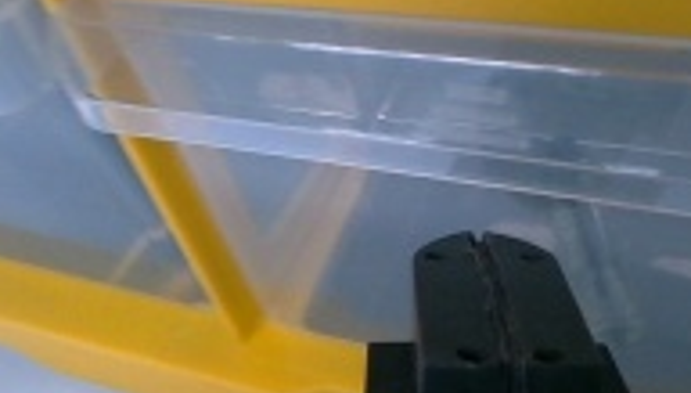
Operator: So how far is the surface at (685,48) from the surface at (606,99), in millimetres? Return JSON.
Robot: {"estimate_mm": 10}
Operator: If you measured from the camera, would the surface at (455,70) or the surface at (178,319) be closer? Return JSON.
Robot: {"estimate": "surface at (455,70)"}
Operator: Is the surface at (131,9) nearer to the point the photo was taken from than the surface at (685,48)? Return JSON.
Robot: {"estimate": false}
